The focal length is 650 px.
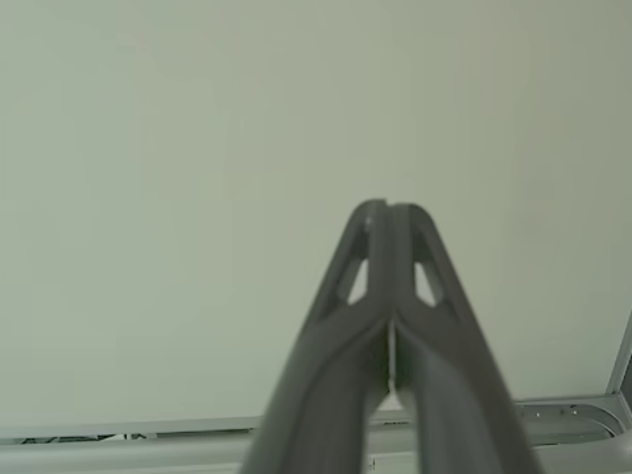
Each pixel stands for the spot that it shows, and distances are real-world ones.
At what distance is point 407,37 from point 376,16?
0.123 feet

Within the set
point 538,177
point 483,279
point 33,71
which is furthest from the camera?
point 483,279

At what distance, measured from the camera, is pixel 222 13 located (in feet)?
1.981

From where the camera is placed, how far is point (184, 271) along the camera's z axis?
0.780 m

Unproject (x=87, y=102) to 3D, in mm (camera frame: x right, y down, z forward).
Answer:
(-226, -135, 650)

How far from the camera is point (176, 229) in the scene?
29.26 inches

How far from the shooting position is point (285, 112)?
66.5cm

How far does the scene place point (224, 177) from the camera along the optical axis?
708mm

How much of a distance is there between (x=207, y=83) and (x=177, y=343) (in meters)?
0.356

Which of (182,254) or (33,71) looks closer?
(33,71)

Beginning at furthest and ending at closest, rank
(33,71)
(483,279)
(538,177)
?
1. (483,279)
2. (538,177)
3. (33,71)

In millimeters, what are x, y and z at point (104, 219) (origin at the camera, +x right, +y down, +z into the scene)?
(-230, -20, 732)

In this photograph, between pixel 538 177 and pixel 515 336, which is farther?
pixel 515 336

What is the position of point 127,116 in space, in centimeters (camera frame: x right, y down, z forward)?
(-19.0, -12.2, 66.1)

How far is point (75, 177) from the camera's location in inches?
27.54

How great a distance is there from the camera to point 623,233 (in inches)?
30.02

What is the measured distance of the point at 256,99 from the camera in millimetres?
656

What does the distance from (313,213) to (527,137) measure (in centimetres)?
25.2

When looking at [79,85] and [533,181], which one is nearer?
[79,85]

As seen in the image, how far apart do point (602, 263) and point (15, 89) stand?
692mm

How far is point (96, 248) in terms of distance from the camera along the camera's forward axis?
2.477ft

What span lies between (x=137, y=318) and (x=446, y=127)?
17.26 inches

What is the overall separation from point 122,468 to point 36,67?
1.662 ft
